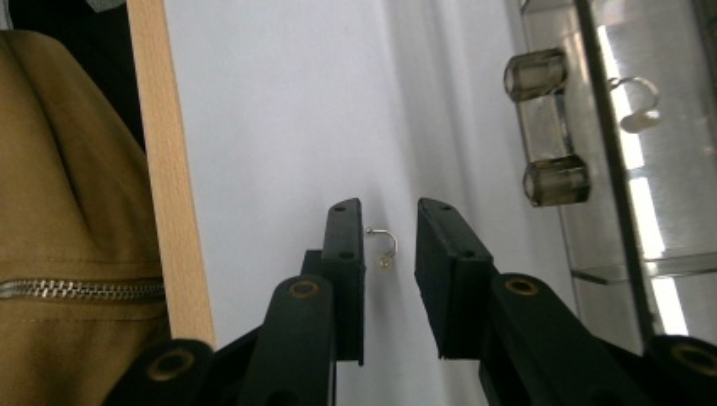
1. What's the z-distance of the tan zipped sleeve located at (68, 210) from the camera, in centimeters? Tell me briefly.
It's roughly 15.0 cm from the lens.
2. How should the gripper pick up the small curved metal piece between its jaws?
Gently, with a precise pinch
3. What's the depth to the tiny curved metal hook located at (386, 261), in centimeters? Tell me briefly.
Approximately 12.9 cm.
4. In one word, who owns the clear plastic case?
Unknown
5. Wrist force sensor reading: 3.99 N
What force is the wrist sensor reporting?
3.99 N
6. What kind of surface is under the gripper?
It is a plain white surface with a light wooden edge.
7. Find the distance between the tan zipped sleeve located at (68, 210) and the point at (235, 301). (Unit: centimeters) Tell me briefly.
The distance is about 8.4 cm.
